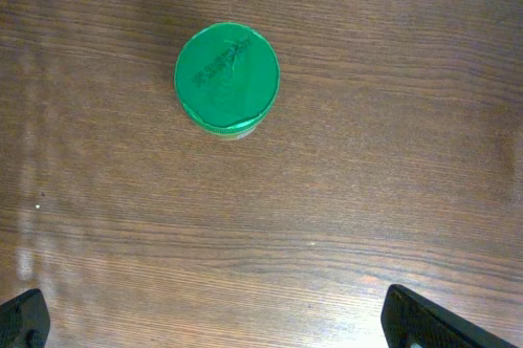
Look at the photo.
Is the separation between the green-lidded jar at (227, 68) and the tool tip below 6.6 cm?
No.
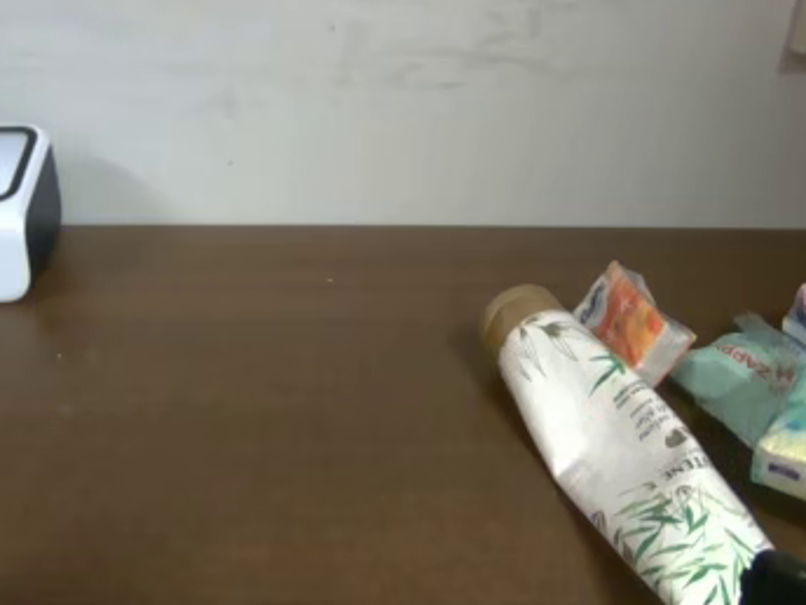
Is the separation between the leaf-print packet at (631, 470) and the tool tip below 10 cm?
No.
